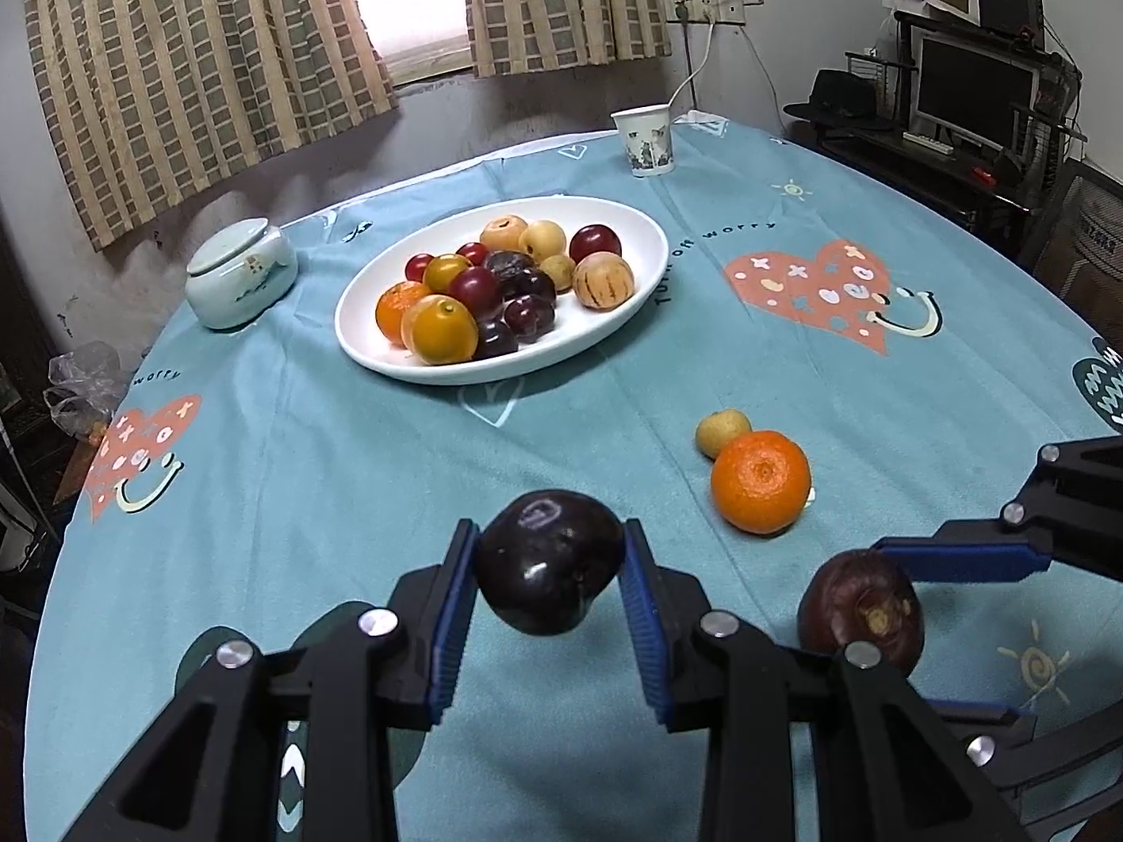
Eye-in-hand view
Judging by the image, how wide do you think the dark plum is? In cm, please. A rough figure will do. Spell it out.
three centimetres
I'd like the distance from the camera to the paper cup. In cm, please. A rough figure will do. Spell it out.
fifty centimetres
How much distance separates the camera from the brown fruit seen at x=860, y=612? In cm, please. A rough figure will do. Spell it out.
ten centimetres
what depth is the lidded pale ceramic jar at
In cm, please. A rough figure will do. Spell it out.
forty-one centimetres
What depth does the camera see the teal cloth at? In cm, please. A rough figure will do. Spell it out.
twenty-seven centimetres
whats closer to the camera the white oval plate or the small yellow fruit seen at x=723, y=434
the small yellow fruit
